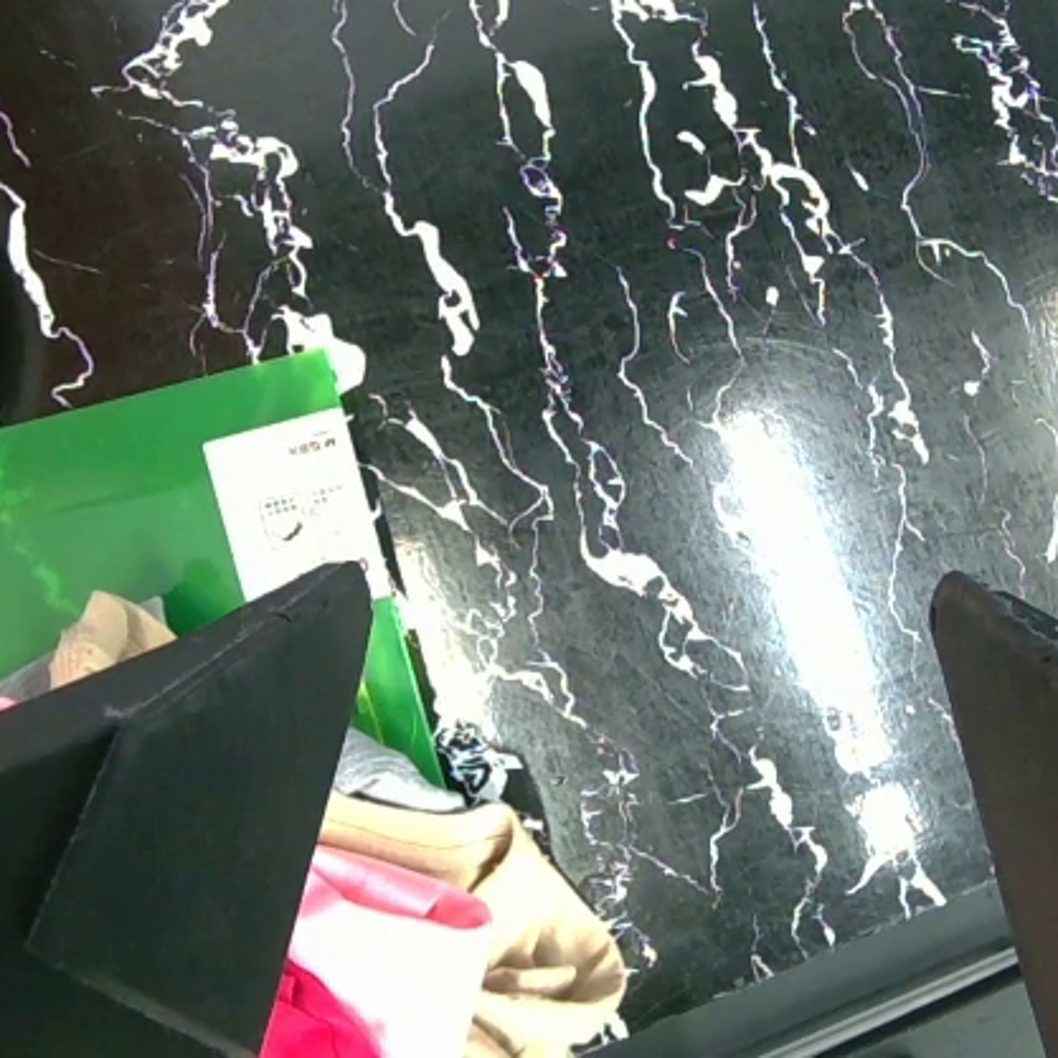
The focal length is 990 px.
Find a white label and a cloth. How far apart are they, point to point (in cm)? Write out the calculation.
White label: pixel (290, 493), depth ~ 36.0 cm
Cloth: pixel (554, 980), depth ~ 35.3 cm
Gap in the image plane ~ 20.0 cm
Depth gap = 36.0 - 35.3 = 0.7 cm
Distance = sqrt(gap in the image plane**2 + depth gap**2) = sqrt(20.0**2 + 0.7**2) = 20.0 cm
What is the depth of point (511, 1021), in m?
0.34
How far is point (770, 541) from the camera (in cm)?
39.4
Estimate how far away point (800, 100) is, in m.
0.39
